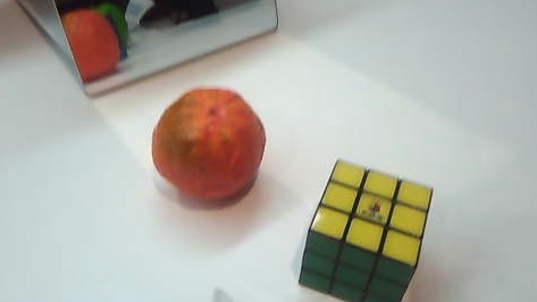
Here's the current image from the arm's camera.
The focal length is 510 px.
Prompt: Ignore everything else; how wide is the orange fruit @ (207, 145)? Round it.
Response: 0.07m

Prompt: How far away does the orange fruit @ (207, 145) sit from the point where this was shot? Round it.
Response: 0.31m

